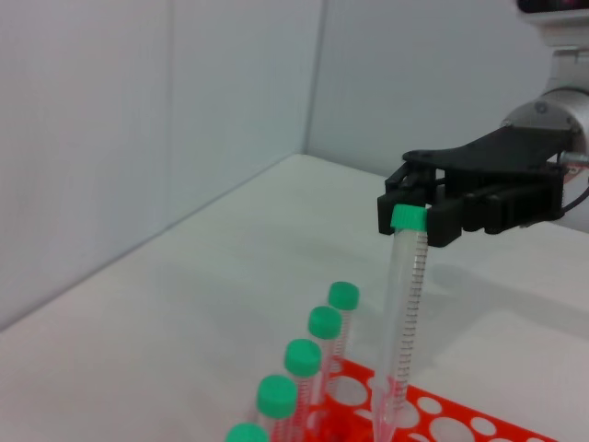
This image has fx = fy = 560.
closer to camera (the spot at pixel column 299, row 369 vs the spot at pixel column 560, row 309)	The spot at pixel column 299, row 369
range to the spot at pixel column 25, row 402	0.40 meters
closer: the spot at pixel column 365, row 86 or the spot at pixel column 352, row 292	The spot at pixel column 352, row 292
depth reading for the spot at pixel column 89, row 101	0.46 meters
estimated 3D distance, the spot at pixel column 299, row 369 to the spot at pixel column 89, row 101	0.29 meters
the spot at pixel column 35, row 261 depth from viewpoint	0.47 meters
